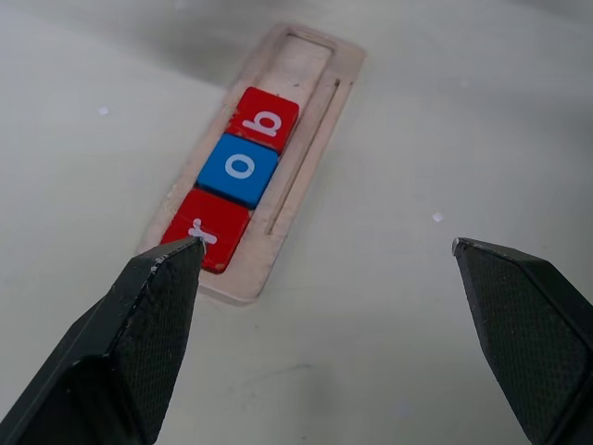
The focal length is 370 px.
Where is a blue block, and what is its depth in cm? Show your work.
Pixel: (239, 167)
Opposite edges: (210, 157), (267, 183)
Size in pixels = √((267 − 210)² + (183 − 157)²) = 63 px
Actual size ≈ 3.0 cm
Depth = focal length × actual size / size in pixels = 370 × 3.0 / 63 = 17.6 cm
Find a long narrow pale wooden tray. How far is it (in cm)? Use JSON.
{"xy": [308, 67], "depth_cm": 20.9}
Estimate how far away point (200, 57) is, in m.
0.21
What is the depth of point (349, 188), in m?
0.18
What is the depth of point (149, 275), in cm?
6.9
